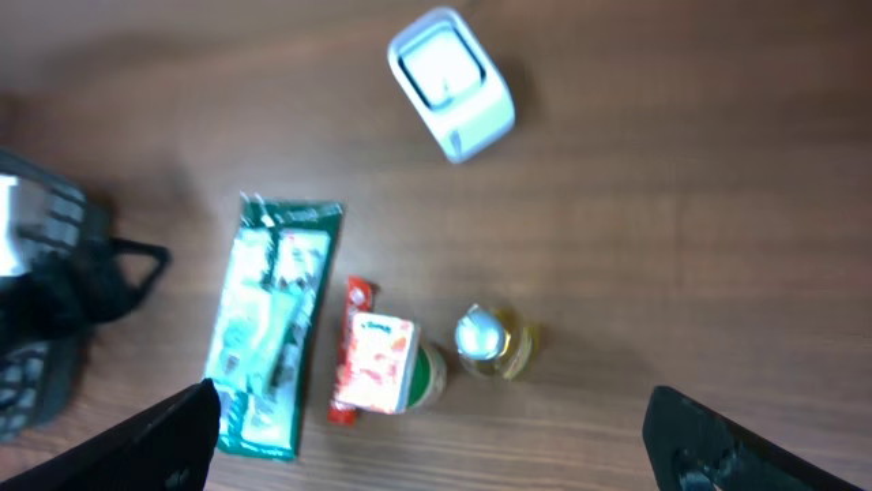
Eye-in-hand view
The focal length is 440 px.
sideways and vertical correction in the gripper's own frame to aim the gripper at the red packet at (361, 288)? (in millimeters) Shift 79 millimeters left and 175 millimeters down.
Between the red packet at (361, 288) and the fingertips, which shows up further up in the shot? The red packet at (361, 288) is further up in the shot.
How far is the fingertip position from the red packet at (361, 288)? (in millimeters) Close to 401 millimeters.
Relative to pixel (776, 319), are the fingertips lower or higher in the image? The fingertips are lower in the image.
